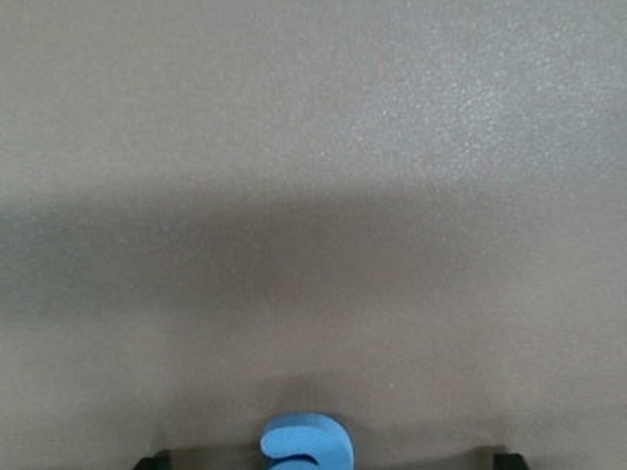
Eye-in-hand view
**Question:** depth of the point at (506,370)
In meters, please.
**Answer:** 0.138 meters

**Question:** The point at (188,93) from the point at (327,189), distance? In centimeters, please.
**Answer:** 3.9 centimeters

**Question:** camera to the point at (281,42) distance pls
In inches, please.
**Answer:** 5.3 inches

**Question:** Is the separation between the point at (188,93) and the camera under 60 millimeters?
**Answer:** No

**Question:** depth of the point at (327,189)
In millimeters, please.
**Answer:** 137 millimeters

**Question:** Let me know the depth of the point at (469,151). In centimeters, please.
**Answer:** 13.3 centimeters

